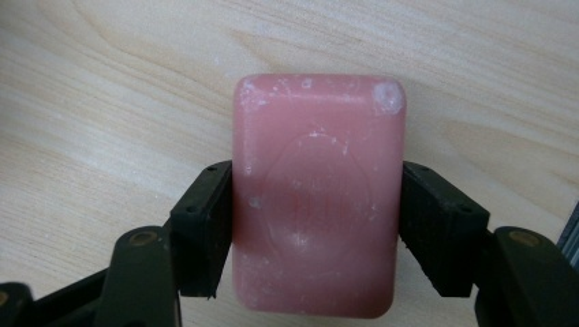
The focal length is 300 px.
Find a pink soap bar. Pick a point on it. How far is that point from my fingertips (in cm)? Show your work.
Where the fingertips would meet: pixel (312, 180), depth ≈ 11.2 cm
Pink soap bar: pixel (318, 132), depth ≈ 8.0 cm
Forward = object depth - fingertip depth = 8.0 - 11.2 = -3.2 cm
Right of the fingertips ≈ -0.1 cm
Down from the fingertips ≈ -1.5 cm
Distance = sqrt(forward^2 + right^2 + down^2) = sqrt((-3.2)^2 + (-0.1)^2 + (-1.5)^2) = 3.5 cm
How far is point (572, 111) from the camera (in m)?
0.106
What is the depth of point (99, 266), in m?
0.126
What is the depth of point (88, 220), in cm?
12.5
